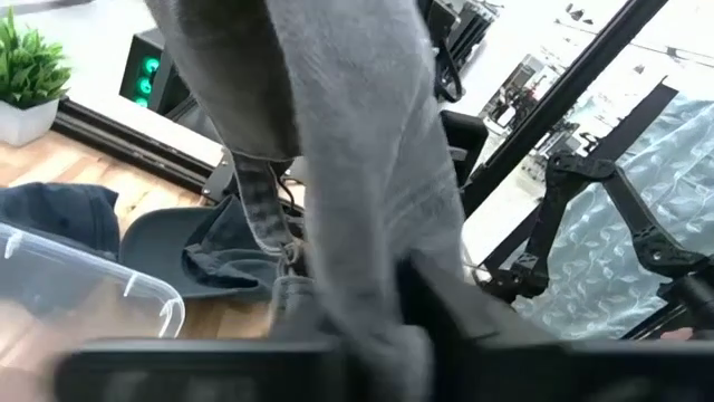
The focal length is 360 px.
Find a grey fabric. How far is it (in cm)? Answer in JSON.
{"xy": [348, 46], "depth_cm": 8.3}
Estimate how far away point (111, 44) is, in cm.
259.2
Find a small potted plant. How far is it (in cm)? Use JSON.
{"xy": [34, 73], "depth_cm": 46.9}
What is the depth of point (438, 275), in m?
0.086
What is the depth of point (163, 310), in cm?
29.8
